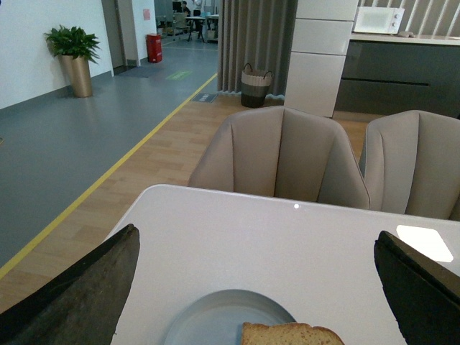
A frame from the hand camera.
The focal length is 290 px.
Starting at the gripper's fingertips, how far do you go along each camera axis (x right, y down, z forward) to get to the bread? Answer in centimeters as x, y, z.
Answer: (7.7, 19.2, 28.5)
